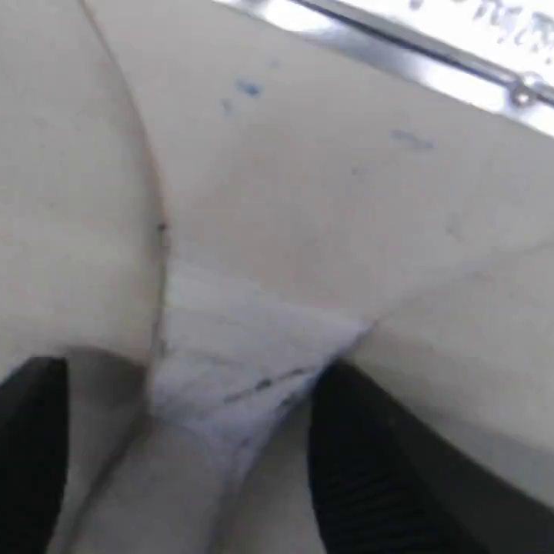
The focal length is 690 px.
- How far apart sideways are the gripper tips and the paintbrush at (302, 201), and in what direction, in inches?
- 0.7 in to the right
